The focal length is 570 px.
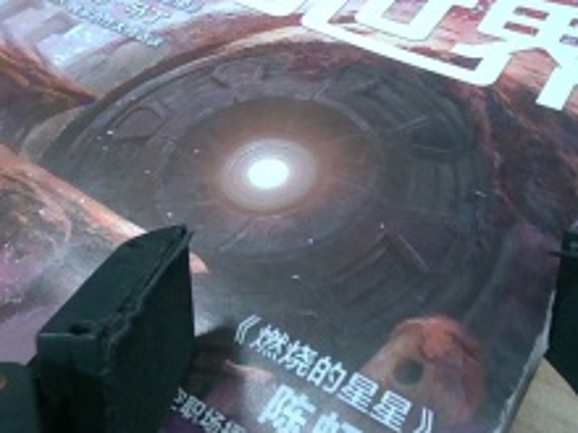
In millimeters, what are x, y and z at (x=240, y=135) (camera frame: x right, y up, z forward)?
(-11, 19, 136)

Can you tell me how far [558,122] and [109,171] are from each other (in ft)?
0.338

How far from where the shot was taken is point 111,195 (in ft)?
0.422

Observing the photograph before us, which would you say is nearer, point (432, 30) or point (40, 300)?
point (40, 300)

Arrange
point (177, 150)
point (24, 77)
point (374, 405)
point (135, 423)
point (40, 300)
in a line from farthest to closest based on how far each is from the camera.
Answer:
point (24, 77), point (177, 150), point (40, 300), point (374, 405), point (135, 423)

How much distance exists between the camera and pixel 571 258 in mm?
83

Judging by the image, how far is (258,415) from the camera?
0.095 meters

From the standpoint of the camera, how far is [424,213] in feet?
0.382

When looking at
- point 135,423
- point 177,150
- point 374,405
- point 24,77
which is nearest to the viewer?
point 135,423

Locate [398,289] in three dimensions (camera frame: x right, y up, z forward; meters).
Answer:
(0.021, -0.014, 0.106)

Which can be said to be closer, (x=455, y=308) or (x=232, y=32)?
(x=455, y=308)

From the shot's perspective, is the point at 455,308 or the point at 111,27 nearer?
the point at 455,308

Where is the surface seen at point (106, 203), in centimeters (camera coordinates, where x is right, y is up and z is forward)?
(-4.0, 0.3, 12.7)

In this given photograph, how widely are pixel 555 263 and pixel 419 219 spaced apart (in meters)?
0.027

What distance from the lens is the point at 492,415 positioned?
9.0 centimetres

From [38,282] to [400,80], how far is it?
0.310ft

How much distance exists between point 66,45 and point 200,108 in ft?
0.159

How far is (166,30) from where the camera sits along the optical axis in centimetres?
16.2

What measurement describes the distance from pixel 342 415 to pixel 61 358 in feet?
0.157

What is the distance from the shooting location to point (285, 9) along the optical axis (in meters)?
0.164

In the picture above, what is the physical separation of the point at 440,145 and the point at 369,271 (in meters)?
0.037

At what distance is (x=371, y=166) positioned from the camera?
126mm

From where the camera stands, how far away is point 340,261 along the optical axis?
112 millimetres
